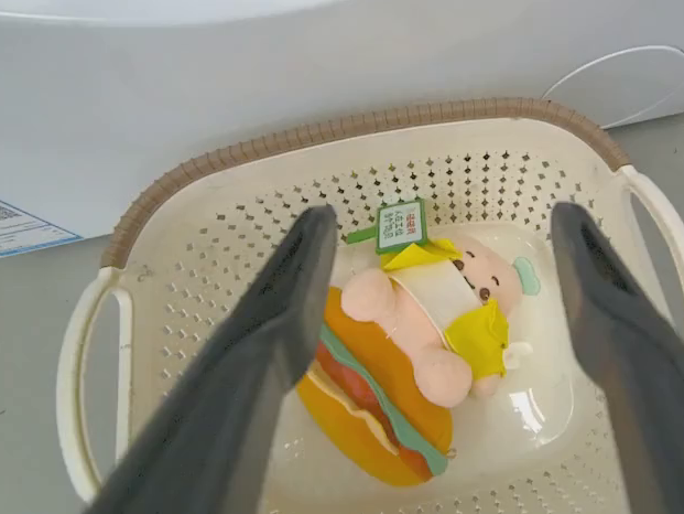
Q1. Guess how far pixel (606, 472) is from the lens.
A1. About 11.6 in from the camera.

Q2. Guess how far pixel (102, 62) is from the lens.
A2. About 10.9 in from the camera.

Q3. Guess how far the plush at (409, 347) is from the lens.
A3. About 13.5 in from the camera.

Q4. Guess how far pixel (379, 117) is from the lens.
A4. About 12.5 in from the camera.

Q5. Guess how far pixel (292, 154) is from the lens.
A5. About 13.0 in from the camera.

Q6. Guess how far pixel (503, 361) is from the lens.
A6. About 15.7 in from the camera.

